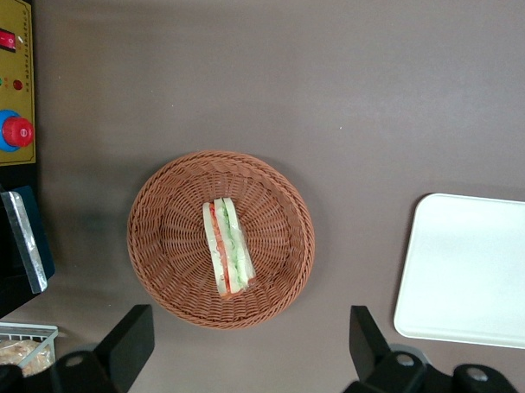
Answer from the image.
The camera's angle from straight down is 13°.
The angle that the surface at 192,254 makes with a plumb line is 89°.
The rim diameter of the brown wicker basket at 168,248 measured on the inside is 27.4 cm.
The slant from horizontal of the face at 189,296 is 54°.
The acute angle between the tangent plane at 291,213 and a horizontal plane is 61°.
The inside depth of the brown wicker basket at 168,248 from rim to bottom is 4.7 cm.
